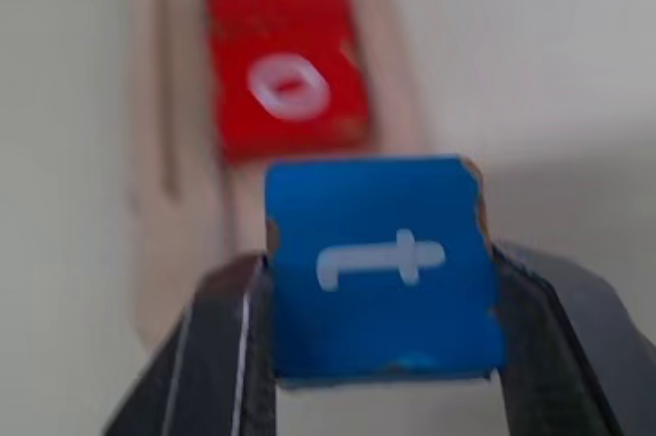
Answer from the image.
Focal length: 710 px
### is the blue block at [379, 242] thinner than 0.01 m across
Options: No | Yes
No

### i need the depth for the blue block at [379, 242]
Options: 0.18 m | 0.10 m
0.10 m

